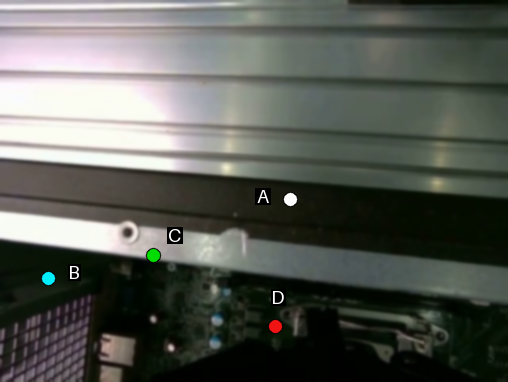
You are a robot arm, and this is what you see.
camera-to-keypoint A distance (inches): 2.4
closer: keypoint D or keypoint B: keypoint B
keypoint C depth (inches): 2.6
